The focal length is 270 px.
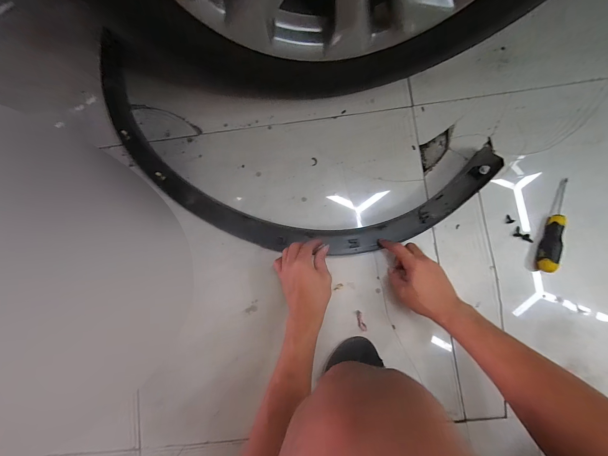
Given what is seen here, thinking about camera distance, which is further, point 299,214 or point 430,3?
point 299,214

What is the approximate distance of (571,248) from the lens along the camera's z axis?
851 millimetres

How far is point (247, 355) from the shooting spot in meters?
0.53

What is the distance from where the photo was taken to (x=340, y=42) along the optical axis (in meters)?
0.42

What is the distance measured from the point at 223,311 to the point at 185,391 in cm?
16.8

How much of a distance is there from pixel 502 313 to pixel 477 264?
95mm

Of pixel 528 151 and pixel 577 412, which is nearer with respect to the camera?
pixel 577 412

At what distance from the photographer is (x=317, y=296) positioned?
0.41 metres

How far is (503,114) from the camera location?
53.3 cm

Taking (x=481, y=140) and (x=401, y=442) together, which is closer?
(x=401, y=442)

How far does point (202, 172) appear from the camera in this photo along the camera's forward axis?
542 mm

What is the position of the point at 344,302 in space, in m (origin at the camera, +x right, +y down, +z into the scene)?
(0.078, 0.144, 0.511)

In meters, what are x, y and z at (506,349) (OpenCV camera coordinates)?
(0.242, 0.145, 0.318)

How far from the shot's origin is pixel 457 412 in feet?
1.57

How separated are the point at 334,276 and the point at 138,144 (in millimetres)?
484

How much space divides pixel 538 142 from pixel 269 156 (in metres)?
0.54

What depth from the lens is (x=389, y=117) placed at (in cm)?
54.7

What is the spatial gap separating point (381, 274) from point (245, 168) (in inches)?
13.58

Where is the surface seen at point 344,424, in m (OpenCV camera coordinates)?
(0.020, 0.096, 0.131)

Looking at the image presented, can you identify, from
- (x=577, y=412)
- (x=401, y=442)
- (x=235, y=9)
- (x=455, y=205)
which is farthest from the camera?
(x=455, y=205)

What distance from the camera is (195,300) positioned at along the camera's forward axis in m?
0.52

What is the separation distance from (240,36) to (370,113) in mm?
287

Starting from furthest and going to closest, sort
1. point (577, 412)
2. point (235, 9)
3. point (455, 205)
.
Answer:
point (455, 205) → point (235, 9) → point (577, 412)
